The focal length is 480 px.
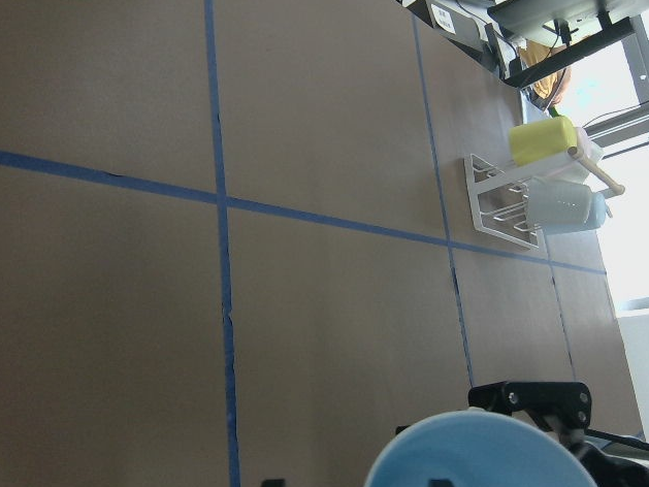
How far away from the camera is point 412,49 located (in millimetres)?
776

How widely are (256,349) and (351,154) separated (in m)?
0.280

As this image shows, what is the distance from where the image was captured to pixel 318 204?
0.526 meters

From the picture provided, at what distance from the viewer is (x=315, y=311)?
48.5 centimetres

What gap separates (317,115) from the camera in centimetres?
56.1

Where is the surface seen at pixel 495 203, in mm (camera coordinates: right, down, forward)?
(308, -71, 863)

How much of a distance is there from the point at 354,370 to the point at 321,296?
0.285 ft

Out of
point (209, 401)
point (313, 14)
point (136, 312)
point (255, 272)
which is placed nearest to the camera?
point (136, 312)

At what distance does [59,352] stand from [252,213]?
0.204 meters

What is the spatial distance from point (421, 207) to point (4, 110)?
50.2 cm

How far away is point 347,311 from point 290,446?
153 mm

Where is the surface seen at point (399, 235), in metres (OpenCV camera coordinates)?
(0.098, -0.010, 0.624)

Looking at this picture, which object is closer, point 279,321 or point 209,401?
point 209,401

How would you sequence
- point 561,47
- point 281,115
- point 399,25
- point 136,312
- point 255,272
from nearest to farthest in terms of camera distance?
point 136,312 < point 255,272 < point 281,115 < point 399,25 < point 561,47

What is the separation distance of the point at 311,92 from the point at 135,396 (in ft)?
1.252

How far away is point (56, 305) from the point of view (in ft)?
1.043

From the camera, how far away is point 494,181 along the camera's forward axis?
2.523ft

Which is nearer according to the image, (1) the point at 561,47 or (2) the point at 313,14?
(2) the point at 313,14

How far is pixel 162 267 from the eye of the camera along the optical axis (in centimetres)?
37.8

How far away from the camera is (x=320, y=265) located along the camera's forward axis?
1.658ft

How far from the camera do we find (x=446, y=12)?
1007mm

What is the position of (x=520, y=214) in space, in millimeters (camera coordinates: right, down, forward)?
(367, -55, 898)

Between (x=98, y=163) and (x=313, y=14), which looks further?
(x=313, y=14)
